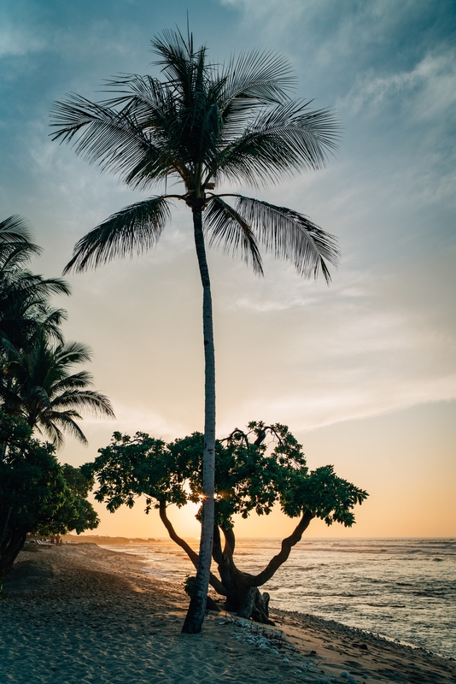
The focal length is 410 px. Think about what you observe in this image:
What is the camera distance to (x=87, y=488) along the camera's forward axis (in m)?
20.0

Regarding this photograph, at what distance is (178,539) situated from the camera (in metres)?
13.0

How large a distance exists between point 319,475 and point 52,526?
35.4ft

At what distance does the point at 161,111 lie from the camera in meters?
9.45

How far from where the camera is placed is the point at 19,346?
20297 millimetres

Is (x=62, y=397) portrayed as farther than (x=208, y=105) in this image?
Yes

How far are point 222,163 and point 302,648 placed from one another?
36.0 feet

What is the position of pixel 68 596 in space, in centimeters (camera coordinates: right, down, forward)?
(-508, 811, 1323)

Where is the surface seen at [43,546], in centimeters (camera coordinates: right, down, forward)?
(-1853, 2050, 4156)

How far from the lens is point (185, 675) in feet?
20.4

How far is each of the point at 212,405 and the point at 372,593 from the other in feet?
65.9

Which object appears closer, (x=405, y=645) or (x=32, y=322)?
(x=405, y=645)

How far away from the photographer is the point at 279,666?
6875mm

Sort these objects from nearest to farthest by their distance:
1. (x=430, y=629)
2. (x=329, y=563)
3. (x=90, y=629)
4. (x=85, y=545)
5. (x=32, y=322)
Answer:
(x=90, y=629)
(x=430, y=629)
(x=32, y=322)
(x=329, y=563)
(x=85, y=545)

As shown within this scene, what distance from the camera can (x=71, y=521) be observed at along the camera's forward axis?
17.6m

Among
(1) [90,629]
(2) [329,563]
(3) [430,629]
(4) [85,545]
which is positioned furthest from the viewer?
(4) [85,545]

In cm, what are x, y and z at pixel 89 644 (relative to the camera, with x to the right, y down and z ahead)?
(-263, 571, 785)

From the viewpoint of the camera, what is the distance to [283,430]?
13930 millimetres

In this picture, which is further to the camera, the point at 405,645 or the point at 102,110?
the point at 405,645

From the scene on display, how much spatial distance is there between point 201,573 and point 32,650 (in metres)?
3.28

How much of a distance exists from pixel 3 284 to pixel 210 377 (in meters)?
13.8

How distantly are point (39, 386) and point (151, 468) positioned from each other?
25.9 ft

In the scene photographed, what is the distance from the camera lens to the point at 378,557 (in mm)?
50438
